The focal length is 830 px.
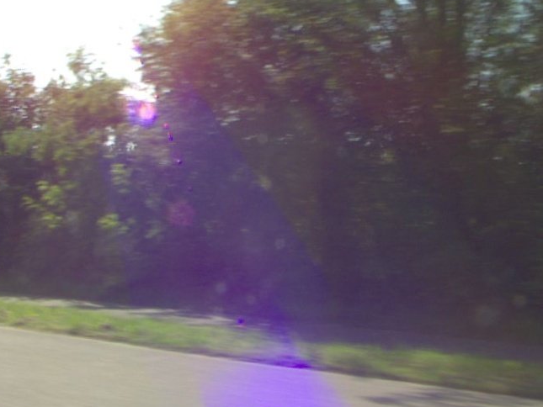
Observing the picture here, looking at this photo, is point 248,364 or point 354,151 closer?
point 248,364

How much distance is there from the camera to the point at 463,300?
44.3ft

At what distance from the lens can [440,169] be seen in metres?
13.9

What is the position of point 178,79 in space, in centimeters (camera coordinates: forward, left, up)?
(1657, 191, 240)

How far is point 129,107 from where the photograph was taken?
21.5m

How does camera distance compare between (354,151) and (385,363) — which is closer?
(385,363)

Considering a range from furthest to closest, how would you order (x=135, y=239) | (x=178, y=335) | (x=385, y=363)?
(x=135, y=239) → (x=178, y=335) → (x=385, y=363)

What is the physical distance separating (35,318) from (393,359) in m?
6.08

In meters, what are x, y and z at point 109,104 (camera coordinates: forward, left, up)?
(18.47, 3.67, 2.15)

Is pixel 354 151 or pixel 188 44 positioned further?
pixel 188 44

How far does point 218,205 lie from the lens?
1688cm

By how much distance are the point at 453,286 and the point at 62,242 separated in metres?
9.71

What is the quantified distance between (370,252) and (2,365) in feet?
23.5

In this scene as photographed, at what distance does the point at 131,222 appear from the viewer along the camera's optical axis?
17.6m

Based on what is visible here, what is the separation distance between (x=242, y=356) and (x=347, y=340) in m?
2.55

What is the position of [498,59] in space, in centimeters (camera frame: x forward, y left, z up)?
(1799, -475, 292)

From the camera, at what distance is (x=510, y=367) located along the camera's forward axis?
29.8 ft

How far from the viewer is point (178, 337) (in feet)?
36.5

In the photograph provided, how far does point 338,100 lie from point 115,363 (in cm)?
694

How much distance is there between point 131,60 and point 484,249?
24.8 feet

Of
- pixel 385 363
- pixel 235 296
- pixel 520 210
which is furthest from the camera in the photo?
pixel 235 296

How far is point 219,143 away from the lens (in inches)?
625

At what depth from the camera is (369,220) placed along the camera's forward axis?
15.2 m
